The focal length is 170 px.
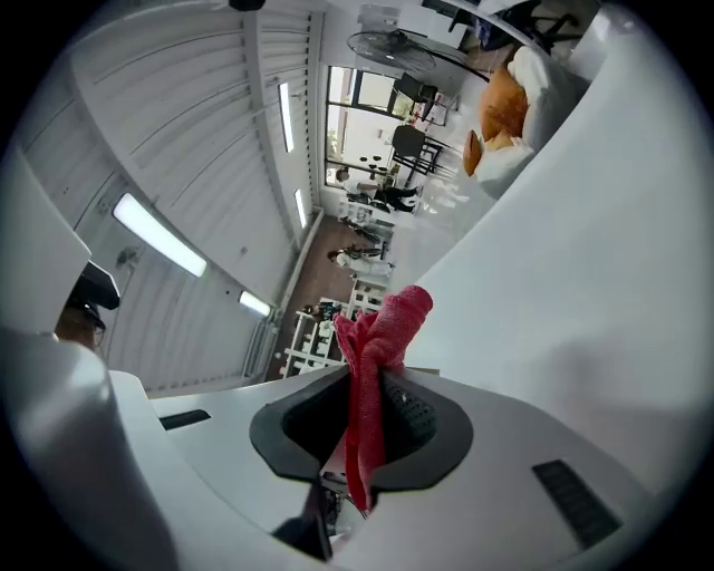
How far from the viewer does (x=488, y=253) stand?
19.6 centimetres

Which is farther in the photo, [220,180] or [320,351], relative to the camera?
[320,351]

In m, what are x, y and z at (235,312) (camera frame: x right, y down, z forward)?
(-2.270, 0.554, 2.525)

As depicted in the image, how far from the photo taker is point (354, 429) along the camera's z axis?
78mm

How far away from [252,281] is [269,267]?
594mm

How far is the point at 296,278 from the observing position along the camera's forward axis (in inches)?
163.34

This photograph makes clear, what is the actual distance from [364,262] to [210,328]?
9.481 feet

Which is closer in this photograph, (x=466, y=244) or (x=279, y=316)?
(x=466, y=244)

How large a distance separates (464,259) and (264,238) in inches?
138.21

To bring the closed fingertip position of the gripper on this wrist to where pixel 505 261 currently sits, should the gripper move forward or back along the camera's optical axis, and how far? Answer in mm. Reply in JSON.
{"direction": "forward", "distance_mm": 56}

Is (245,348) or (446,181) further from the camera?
(245,348)

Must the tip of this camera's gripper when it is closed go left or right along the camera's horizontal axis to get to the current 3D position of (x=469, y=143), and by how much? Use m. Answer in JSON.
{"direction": "right", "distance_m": 0.675}

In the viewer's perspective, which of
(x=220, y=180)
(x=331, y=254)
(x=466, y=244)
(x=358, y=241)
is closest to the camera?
(x=466, y=244)

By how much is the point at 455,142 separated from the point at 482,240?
2.36 meters

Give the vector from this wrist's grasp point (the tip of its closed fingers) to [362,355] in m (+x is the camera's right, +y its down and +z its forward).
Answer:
(0.005, -0.008, -0.009)

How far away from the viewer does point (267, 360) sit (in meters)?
3.41

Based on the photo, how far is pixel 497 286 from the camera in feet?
0.56

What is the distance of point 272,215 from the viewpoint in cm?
298.5

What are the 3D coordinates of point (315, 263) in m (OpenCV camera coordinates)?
(-1.316, -0.471, 4.354)

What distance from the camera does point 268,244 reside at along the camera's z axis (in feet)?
10.26

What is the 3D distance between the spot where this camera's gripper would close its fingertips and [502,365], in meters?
0.15

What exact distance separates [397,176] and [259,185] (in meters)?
3.04

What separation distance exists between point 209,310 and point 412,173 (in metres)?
4.70

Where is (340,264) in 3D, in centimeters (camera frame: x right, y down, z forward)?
(-47.5, -33.0, 331.1)

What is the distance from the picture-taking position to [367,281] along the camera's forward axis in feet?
11.59

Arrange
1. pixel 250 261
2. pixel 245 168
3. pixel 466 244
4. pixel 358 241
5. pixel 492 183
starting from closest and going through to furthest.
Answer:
pixel 466 244
pixel 492 183
pixel 245 168
pixel 250 261
pixel 358 241

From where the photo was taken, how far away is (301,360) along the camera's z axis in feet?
11.09
